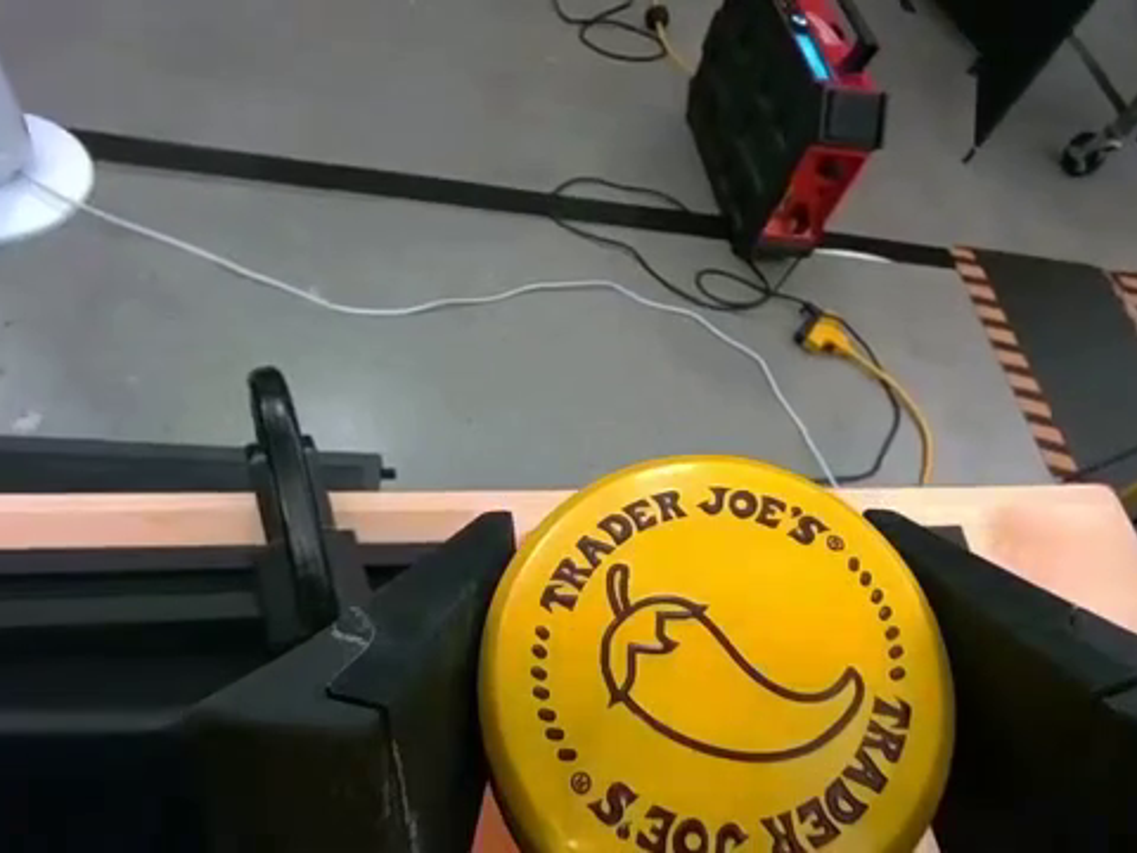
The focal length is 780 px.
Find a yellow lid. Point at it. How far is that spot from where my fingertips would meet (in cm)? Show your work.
Where the fingertips would meet: pixel (705, 553), depth ≈ 10.9 cm
Yellow lid: pixel (716, 676), depth ≈ 7.5 cm
Forward = object depth − fingertip depth = 7.5 − 10.9 = -3.4 cm
Right of the fingertips ≈ -0.2 cm
Down from the fingertips ≈ 0.6 cm
Total distance = √(forward² + right² + down²) = √((-3.4)² + (-0.2)² + 0.6²) = 3.5 cm
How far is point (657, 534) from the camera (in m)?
0.082
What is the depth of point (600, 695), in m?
0.074
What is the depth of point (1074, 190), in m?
2.164
